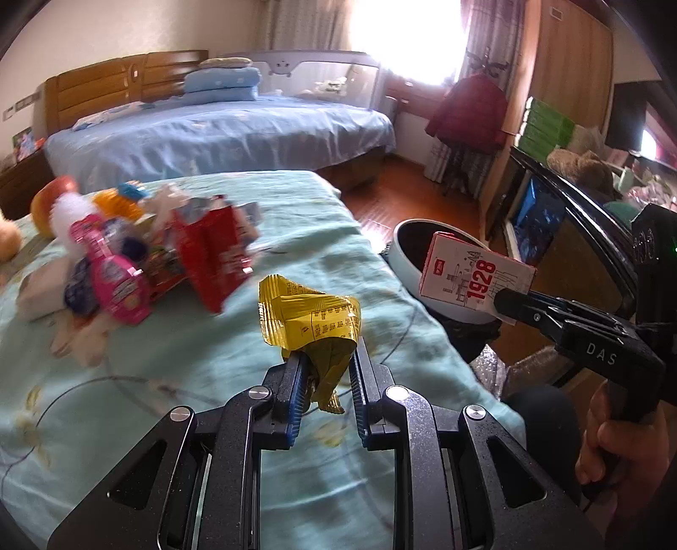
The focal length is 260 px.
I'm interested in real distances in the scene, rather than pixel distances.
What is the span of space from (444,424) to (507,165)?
1676 millimetres

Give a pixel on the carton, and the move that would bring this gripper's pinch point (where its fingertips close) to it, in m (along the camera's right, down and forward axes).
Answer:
(474,275), offset (0.104, -0.037, 0.031)

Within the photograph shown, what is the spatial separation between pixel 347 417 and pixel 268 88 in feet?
8.23

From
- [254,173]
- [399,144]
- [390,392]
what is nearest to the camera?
[390,392]

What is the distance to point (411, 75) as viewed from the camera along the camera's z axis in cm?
185.4

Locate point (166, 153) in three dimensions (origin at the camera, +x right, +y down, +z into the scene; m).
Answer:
(-0.338, -0.266, 0.436)

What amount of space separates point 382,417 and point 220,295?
0.15 meters

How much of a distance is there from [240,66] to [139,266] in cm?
180.4

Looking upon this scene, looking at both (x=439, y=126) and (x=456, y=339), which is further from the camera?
(x=439, y=126)

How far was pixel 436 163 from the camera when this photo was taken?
2091 millimetres

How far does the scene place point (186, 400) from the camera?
0.13 m

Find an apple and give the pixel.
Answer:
(49,203)

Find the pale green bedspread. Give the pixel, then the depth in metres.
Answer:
(148, 381), 0.134 metres

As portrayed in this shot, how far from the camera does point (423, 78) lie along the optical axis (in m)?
1.82

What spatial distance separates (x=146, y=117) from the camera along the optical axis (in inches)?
37.12

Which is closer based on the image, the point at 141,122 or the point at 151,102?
the point at 141,122

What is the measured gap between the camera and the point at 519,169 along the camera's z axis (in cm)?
86.8

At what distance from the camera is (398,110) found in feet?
6.94

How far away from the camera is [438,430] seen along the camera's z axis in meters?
0.06

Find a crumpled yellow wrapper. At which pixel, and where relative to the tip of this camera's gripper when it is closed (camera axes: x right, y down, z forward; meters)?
(311, 320), offset (-0.005, -0.018, -0.028)

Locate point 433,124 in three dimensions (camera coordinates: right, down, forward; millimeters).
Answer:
(898, -1284, 1773)
